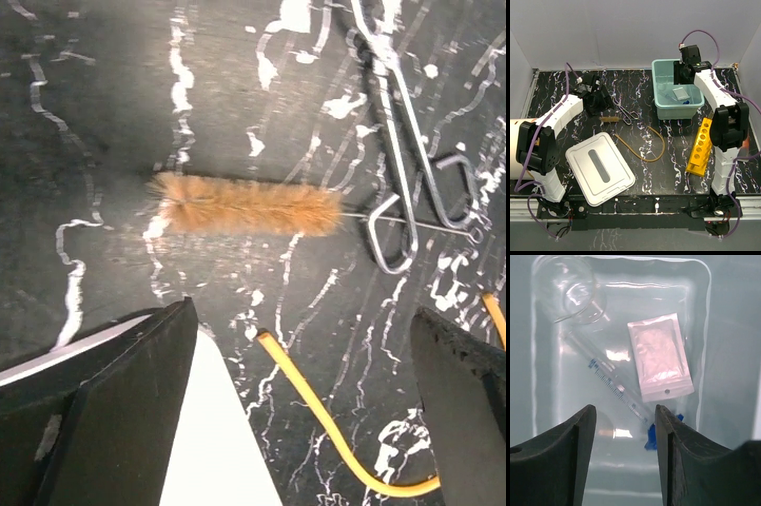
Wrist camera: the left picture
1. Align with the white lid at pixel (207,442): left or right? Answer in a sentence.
To line up with the white lid at pixel (207,442), the gripper must shift left.
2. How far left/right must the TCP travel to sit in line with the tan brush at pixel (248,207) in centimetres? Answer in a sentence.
Measured sideways from the fingers, the position of the tan brush at pixel (248,207) is 2.4cm left.
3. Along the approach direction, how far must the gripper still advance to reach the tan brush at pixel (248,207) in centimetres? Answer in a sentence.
Along where the gripper points, the separation between its tips and the tan brush at pixel (248,207) is 6.8cm.
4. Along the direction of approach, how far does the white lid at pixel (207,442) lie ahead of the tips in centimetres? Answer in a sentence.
Depth-wise, along the approach, the white lid at pixel (207,442) lies in front of the fingers by 0.5cm.
